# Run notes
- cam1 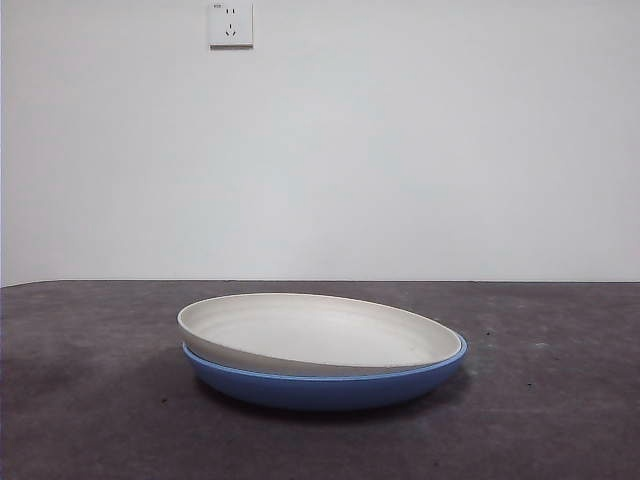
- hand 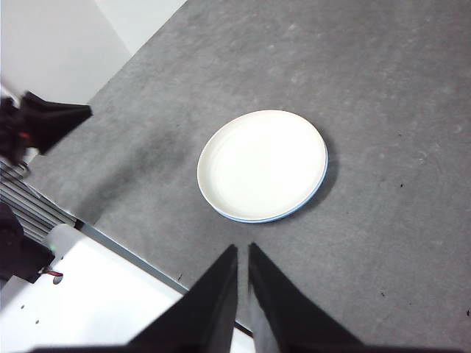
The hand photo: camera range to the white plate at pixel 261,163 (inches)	20.9
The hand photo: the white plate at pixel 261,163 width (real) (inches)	7.8
